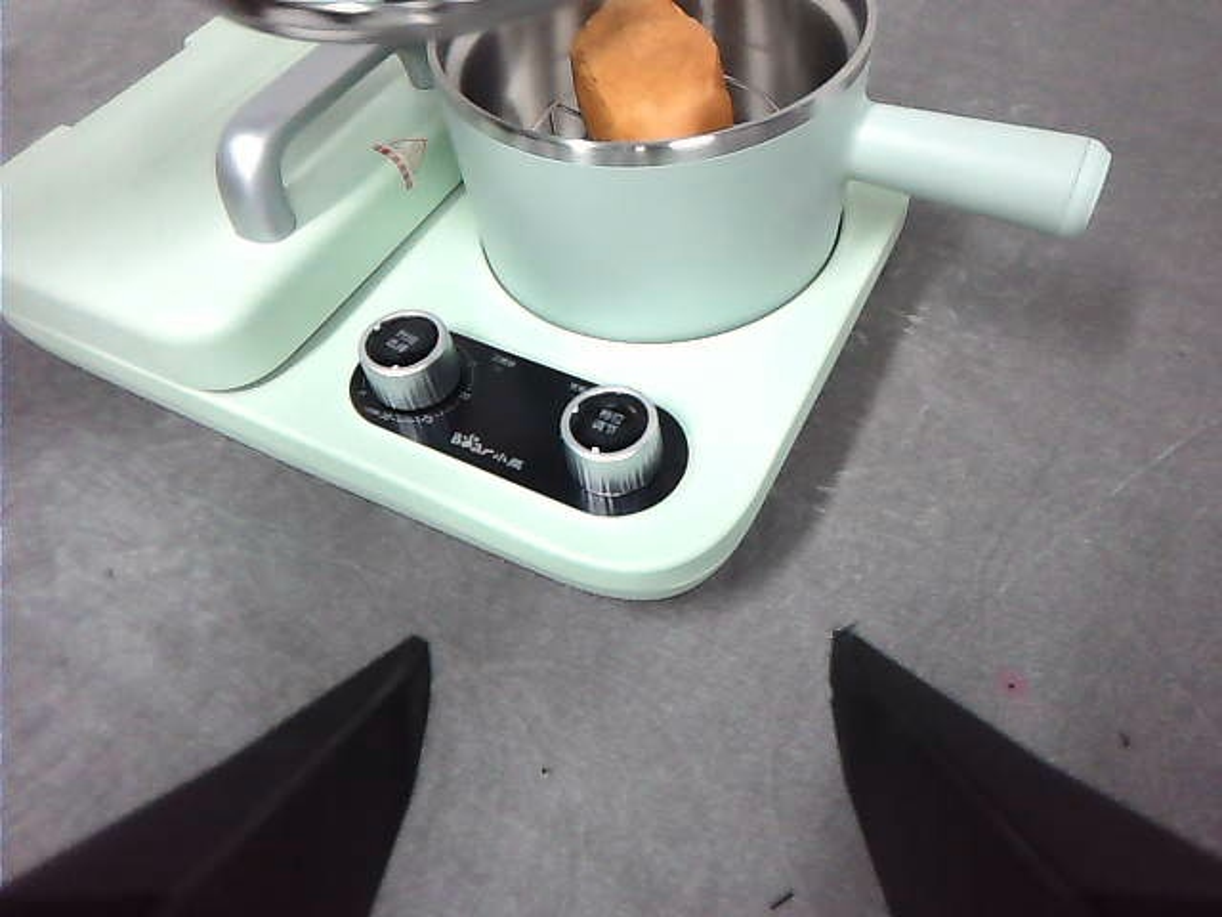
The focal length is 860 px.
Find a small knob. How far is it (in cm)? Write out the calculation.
Pixel: (409, 358)
Edges: (387, 315), (433, 406)
Size in the image = sqrt((433 - 387)^2 + (406 - 315)^2) = 102 px
Actual size ≈ 3.7 cm
Distance = focal length * actual size / size in the image = 860 * 3.7 / 102 = 31.2 cm
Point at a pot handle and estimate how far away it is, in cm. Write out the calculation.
Pixel: (1028, 176)
Edges: (856, 132), (1098, 192)
Size in the image = sqrt((1098 - 856)^2 + (192 - 132)^2) = 249 px
Actual size ≈ 7.9 cm
Distance = focal length * actual size / size in the image = 860 * 7.9 / 249 = 27.3 cm
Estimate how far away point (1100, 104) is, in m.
0.485
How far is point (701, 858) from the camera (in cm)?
27.3
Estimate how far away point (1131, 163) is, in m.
0.452
